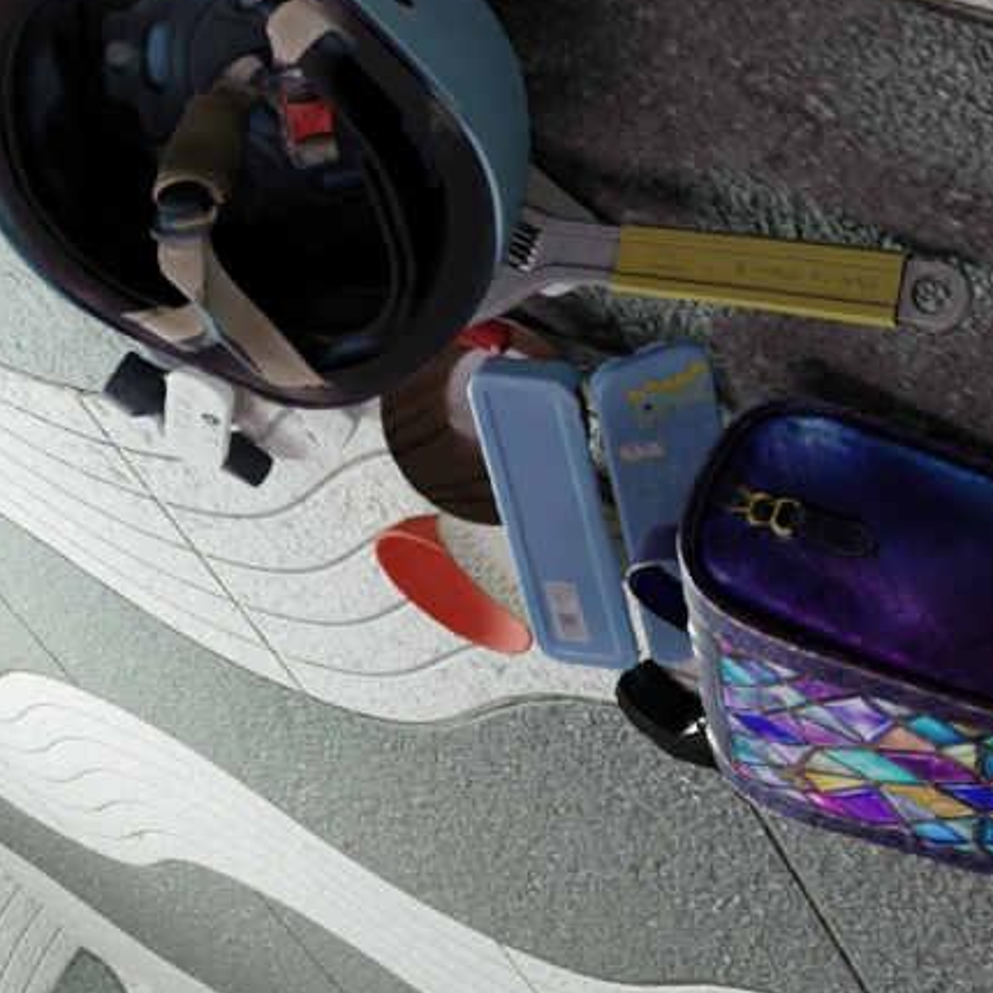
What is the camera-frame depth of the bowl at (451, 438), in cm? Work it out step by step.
Edge pixels: (511, 321), (439, 512)
Real span across the line of sight ≈ 11.1 cm
Span in the image = sqrt((511 - 439)^2 + (512 - 321)^2) = 204 px
Focal length ≈ 2120 px
Distance from the camera = focal length * real span / span in the image = 2120 * 11.1 / 204 = 115.4 cm
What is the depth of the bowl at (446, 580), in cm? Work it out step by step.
Edge pixels: (400, 520), (509, 655)
Real span across the line of sight ≈ 11.3 cm
Span in the image = sqrt((509 - 400)^2 + (655 - 520)^2) = 174 px
Distance from the camera = focal length * real span / span in the image = 2120 * 11.3 / 174 = 137.7 cm
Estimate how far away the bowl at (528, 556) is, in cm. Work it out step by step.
Edge pixels: (441, 625), (637, 625)
Real span across the line of sight ≈ 11.2 cm
Span in the image = 637 - 441 = 196 px
Distance from the camera = focal length * real span / span in the image = 2120 * 11.2 / 196 = 121.1 cm
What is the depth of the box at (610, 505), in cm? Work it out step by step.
Edge pixels: (617, 358), (617, 672)
Real span across the line of sight ≈ 16.1 cm
Span in the image = 672 - 358 = 314 px
Distance from the camera = focal length * real span / span in the image = 2120 * 16.1 / 314 = 108.7 cm
